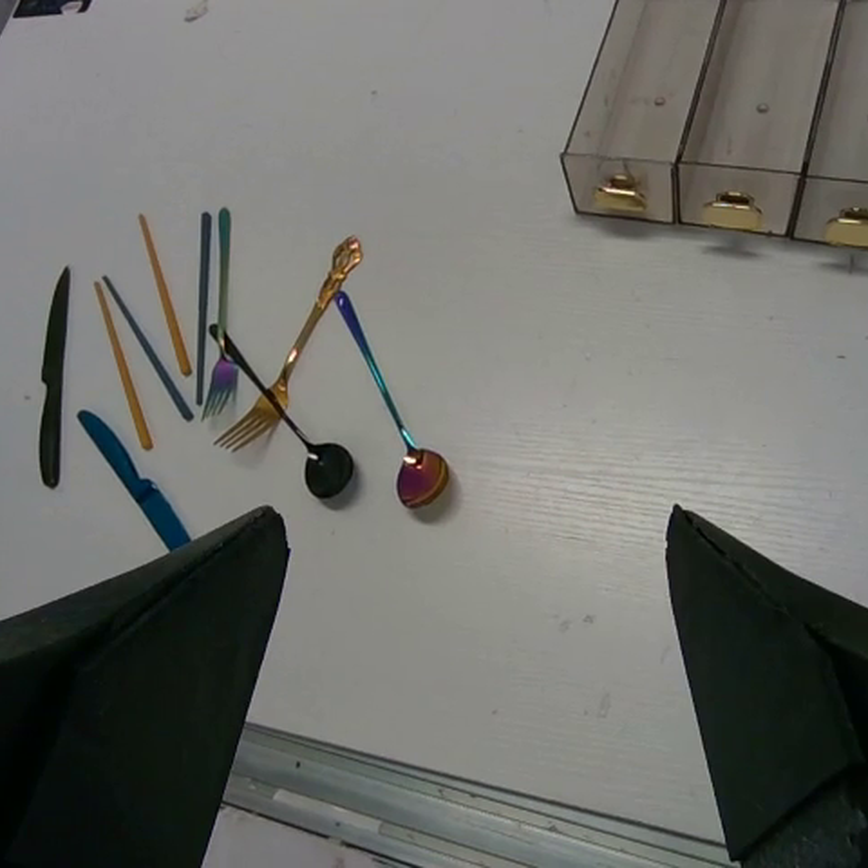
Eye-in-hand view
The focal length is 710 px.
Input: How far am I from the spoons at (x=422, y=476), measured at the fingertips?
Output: 33.0 centimeters
